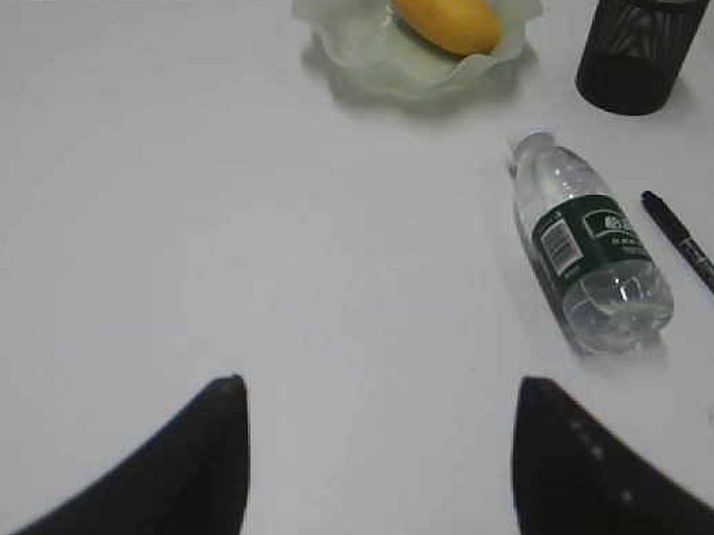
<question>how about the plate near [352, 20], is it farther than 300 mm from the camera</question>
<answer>yes</answer>
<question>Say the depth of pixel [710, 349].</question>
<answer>approximately 418 mm</answer>
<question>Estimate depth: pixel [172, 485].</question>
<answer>approximately 84 mm</answer>
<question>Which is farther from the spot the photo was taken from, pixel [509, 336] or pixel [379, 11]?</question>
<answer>pixel [379, 11]</answer>
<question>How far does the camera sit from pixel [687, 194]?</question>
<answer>approximately 503 mm</answer>
